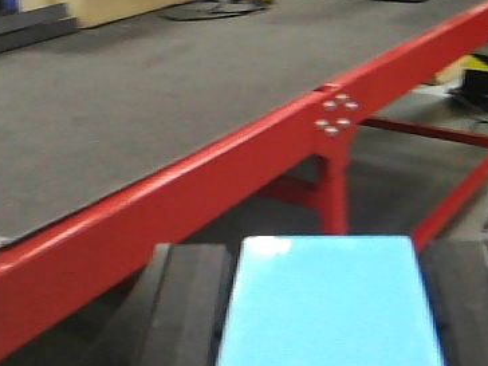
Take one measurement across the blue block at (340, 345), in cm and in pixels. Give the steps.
Real size ≈ 3.0 cm
Edge pixels: (220, 345), (440, 345)
Size in pixels = 440 - 220 = 220 px
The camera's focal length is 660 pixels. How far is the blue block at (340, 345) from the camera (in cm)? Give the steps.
Depth = focal length · real size / size in pixels = 660 · 3.0 / 220 = 9.0 cm
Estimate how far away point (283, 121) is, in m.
1.069
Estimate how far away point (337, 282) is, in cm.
10.3
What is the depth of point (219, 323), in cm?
9.6
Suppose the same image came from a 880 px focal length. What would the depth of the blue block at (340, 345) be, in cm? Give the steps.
Depth = focal length · real size / size in pixels = 880 · 3.0 / 220 = 12.0 cm
